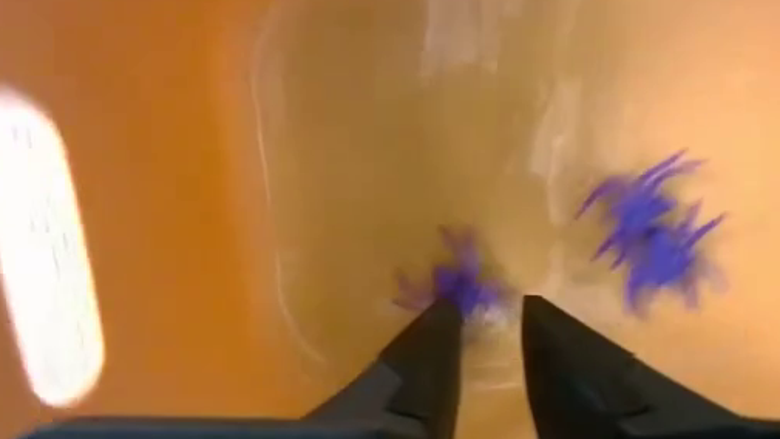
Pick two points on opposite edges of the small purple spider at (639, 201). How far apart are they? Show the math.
Actual size ≈ 1.6 cm
Edge pixels: (614, 177), (658, 220)
Size in the image = √((658 - 614)² + (220 - 177)²) = 62 px
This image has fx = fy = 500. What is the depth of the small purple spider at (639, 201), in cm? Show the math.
Depth = focal length × actual size / size in the image = 500 × 1.6 / 62 = 12.9 cm
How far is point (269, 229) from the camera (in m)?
0.129
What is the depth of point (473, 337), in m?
0.131
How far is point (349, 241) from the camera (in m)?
0.131
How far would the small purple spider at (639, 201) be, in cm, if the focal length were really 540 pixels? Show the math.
Depth = focal length × actual size / size in the image = 540 × 1.6 / 62 = 13.9 cm
